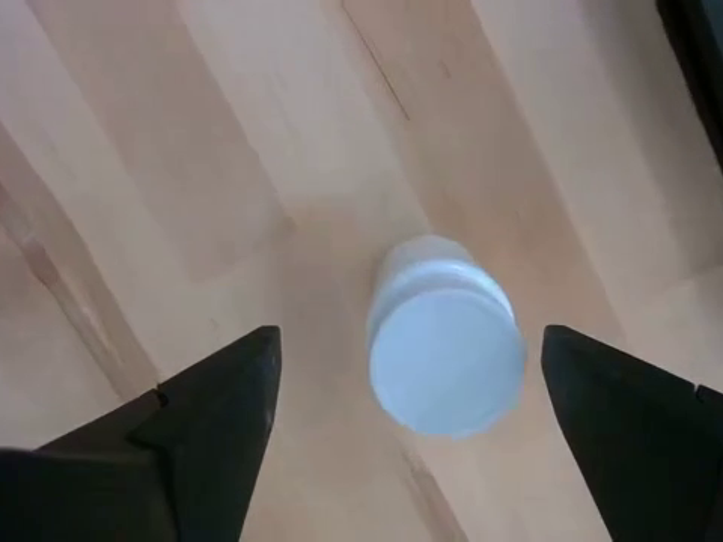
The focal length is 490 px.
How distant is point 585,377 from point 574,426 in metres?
0.011

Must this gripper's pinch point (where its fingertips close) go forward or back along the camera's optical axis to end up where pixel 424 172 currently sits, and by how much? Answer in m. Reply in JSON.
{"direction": "forward", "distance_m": 0.065}

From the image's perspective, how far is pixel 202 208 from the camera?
18.1 centimetres

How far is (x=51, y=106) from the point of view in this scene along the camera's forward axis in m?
0.177

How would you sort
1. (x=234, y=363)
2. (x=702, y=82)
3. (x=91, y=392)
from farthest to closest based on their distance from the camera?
(x=91, y=392) → (x=702, y=82) → (x=234, y=363)

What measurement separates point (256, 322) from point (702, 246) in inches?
6.55

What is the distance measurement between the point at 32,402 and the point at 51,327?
34mm

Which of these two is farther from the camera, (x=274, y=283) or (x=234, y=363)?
(x=274, y=283)

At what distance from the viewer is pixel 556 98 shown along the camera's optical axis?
0.167m

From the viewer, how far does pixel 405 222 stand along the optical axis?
0.583 ft

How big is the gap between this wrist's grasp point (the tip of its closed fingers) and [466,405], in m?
0.015

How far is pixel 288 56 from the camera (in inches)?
6.67

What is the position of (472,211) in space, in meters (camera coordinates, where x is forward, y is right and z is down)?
(0.176, 0.040, -0.021)

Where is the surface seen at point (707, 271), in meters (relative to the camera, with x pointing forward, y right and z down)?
(0.175, 0.127, 0.000)

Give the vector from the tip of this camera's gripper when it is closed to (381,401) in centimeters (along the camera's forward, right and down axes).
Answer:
(0.1, -1.0, 1.1)

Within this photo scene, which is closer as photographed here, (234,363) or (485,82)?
(234,363)

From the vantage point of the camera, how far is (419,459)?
0.195m

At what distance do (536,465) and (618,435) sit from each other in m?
0.127

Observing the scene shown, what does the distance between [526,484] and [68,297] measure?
0.633 feet

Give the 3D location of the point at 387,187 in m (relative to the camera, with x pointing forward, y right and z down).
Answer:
(0.176, 0.010, -0.030)

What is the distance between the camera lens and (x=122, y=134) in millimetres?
177

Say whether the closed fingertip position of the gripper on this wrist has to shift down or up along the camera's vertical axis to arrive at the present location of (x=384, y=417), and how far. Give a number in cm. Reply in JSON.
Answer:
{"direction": "down", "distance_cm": 3.9}

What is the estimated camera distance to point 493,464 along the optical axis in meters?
0.194

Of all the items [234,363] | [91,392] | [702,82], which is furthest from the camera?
[91,392]

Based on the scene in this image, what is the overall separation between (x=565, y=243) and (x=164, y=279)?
0.148 metres

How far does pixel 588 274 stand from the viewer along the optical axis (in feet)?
0.583

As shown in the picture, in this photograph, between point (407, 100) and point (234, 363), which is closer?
point (234, 363)
